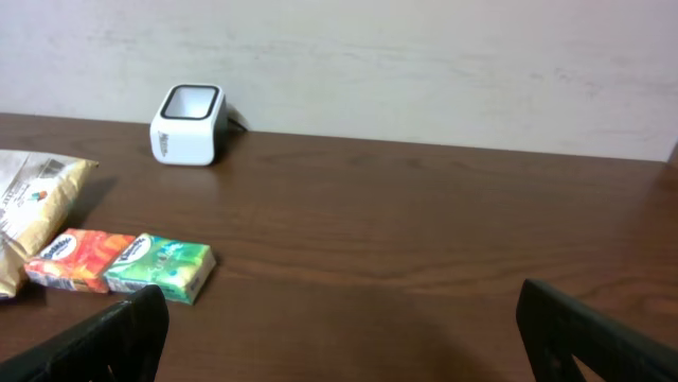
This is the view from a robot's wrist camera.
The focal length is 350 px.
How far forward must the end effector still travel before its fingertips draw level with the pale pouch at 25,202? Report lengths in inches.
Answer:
8.7
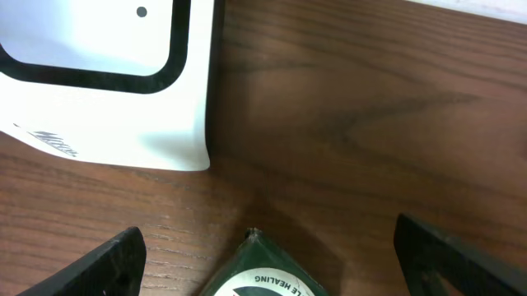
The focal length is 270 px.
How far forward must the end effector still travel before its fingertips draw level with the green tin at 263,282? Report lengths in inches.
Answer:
0.5
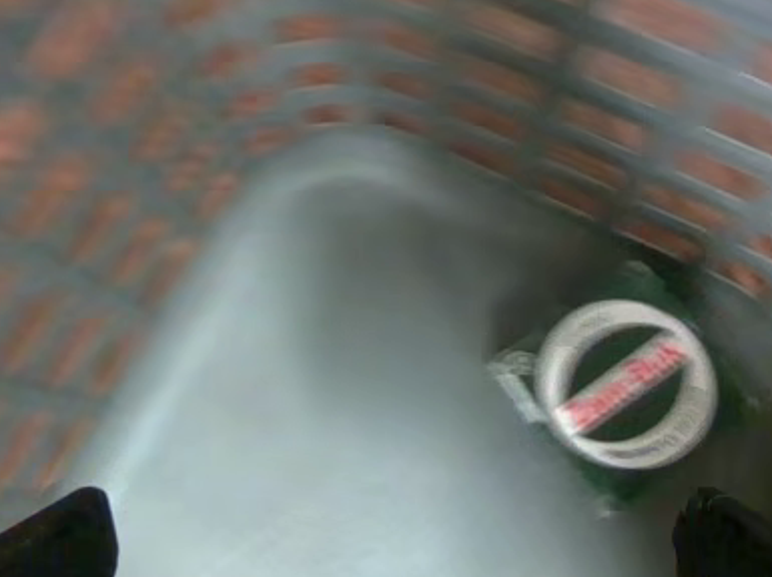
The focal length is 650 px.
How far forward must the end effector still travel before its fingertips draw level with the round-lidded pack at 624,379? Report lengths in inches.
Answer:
4.9
